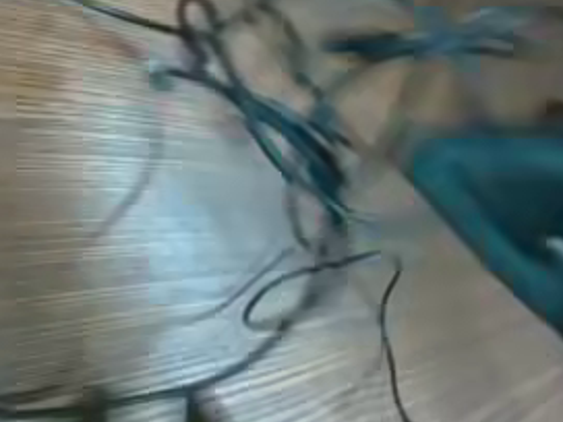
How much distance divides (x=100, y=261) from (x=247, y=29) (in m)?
0.178

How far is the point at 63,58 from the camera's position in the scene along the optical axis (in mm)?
300

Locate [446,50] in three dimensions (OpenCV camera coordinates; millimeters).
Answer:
(142, -143, 627)

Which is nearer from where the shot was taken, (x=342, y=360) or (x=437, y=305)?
(x=342, y=360)

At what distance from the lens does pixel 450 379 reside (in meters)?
0.603

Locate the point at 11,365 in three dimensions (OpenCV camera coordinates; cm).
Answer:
(-11.5, 6.7, 27.4)

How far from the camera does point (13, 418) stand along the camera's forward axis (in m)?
0.275

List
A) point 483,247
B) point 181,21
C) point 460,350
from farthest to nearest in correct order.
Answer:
point 460,350 → point 181,21 → point 483,247

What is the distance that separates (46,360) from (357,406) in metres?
0.261

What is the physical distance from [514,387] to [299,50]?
1.437 ft

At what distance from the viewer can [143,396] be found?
1.096ft

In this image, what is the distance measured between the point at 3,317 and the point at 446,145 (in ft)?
0.615

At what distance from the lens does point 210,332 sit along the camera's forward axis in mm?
373

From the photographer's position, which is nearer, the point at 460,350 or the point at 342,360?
the point at 342,360

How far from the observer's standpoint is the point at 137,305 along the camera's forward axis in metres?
0.332

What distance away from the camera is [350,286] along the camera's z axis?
0.488 metres

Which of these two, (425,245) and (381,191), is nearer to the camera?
(381,191)

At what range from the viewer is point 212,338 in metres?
0.375

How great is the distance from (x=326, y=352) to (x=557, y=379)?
45.1cm

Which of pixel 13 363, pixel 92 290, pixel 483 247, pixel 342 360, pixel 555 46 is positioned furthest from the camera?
pixel 555 46

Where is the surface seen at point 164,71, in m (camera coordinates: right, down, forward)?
(-0.063, -0.075, 0.352)

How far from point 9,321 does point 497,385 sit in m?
0.524

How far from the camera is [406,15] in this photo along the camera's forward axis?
1.881 feet
